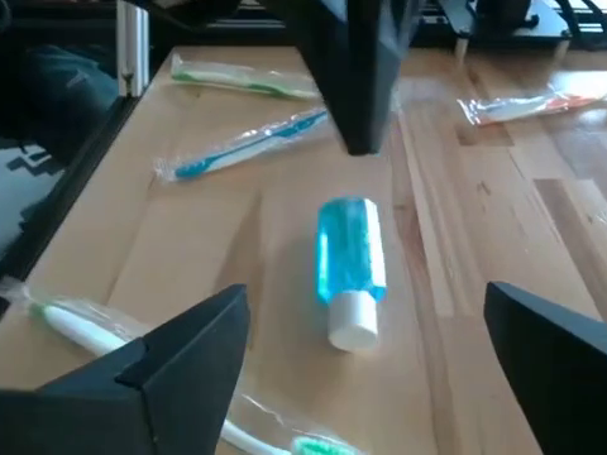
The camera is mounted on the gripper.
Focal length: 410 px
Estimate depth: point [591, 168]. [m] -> around 0.283 meters
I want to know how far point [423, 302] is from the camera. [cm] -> around 21.4 centimeters
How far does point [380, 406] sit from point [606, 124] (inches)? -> around 12.1 inches
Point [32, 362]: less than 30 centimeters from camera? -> yes
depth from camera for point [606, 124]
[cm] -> around 31.9 centimeters
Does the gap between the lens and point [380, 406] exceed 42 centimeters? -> no
